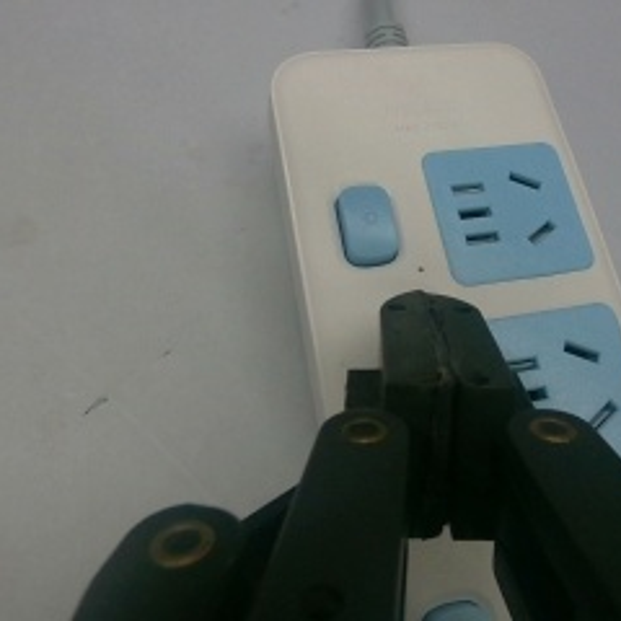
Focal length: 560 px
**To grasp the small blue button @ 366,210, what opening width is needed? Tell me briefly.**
Around 0.012 m across.

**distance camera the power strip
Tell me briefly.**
About 0.126 m.

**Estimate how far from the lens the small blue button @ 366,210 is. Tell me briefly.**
About 0.122 m.

